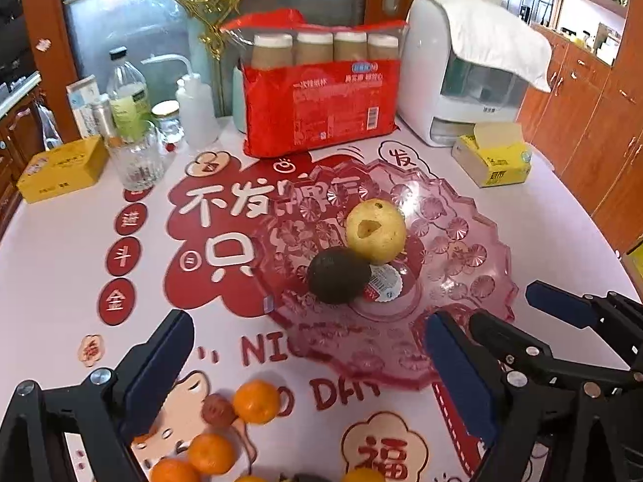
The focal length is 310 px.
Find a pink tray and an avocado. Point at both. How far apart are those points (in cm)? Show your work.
Pink tray: pixel (454, 265), depth ≈ 32.8 cm
Avocado: pixel (338, 273), depth ≈ 27.7 cm
Offset across the image ≈ 14.6 cm
Depth offset = 32.8 − 27.7 = 5.1 cm
Distance = √(offset across the image² + depth offset²) = √(14.6² + 5.1²) = 15.5 cm
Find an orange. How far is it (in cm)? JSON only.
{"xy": [256, 401], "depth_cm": 21.8}
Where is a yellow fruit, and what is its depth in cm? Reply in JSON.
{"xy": [363, 481], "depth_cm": 18.1}
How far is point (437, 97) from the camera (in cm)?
45.0
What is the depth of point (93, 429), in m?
0.047
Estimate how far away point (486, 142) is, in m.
0.454
